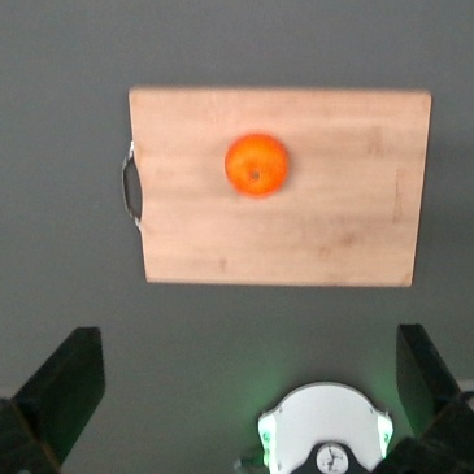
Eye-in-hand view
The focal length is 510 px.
Does the wooden board measure wider than 600 millimetres across?
[1] No [2] Yes
Answer: [1]
Can you estimate how wide the small round orange fruit actually is?
[1] 107 millimetres [2] 65 millimetres
Answer: [2]
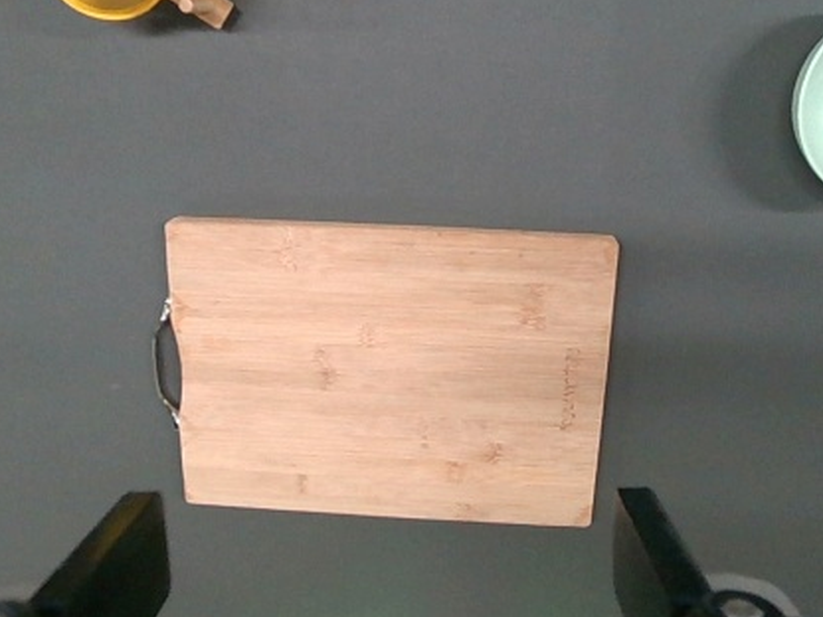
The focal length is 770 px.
Does the wooden cutting board measure wider than 660 millimetres across?
[1] No [2] Yes
Answer: [1]
